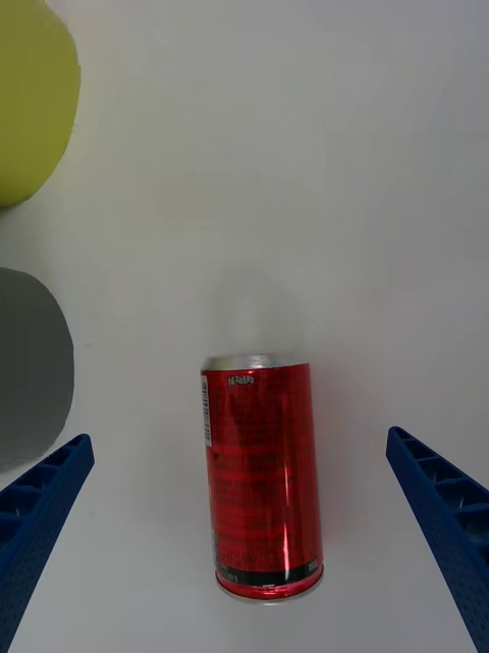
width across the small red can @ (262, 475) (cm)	5
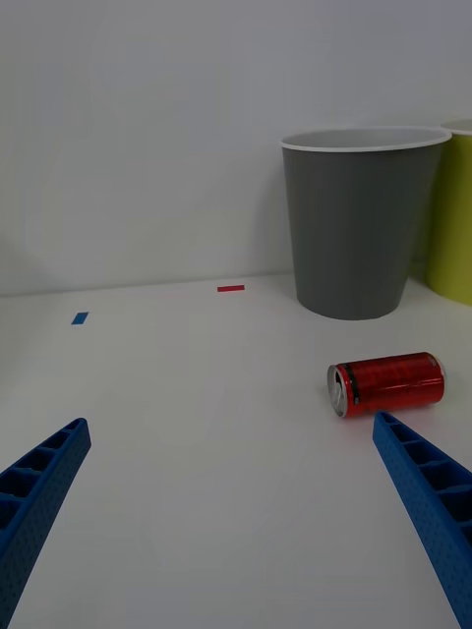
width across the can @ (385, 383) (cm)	5
